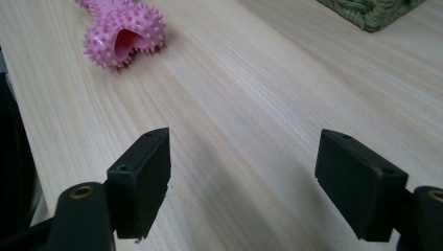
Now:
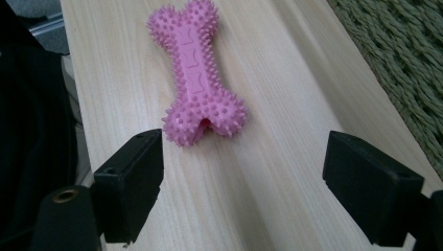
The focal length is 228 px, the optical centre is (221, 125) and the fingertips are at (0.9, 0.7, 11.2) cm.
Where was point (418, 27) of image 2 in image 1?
out of view
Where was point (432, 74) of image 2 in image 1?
out of view
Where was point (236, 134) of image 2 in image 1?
[162, 48]
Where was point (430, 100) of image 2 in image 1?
out of view
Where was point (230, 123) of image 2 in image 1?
[151, 31]
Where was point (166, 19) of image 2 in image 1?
out of view
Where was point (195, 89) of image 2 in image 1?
[109, 9]
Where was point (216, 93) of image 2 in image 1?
[129, 7]
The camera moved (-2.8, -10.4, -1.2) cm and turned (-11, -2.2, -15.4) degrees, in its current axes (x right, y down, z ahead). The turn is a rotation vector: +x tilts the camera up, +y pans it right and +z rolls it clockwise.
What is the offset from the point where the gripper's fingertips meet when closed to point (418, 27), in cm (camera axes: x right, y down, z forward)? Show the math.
Match in image 1: out of view, so can't triangulate
Estimated depth ~ 13.2 cm
Right of the camera = (x - centre x) * depth / focal length = (418 - 221) * 13.2 / 228 = 11.4 cm
Down from the camera = (y - centre y) * depth / focal length = (27 - 125) * 13.2 / 228 = -5.7 cm
Offset = (right, down, depth) - fingertips = (11.4, -5.7, 13.2) - (0.9, 0.7, 11.2) = (10.5, -6.4, 2.0) cm
Between the fingers? no
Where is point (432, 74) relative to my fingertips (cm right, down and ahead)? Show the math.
Match in image 1: out of view, so can't triangulate
Estimated depth ~ 13.3 cm
Right of the camera = (x - centre x) * depth / focal length = (432 - 221) * 13.3 / 228 = 12.3 cm
Down from the camera = (y - centre y) * depth / focal length = (74 - 125) * 13.3 / 228 = -3.0 cm
Offset = (right, down, depth) - fingertips = (12.3, -3.0, 13.3) - (0.9, 0.7, 11.2) = (11.4, -3.7, 2.1) cm
Between the fingers? no
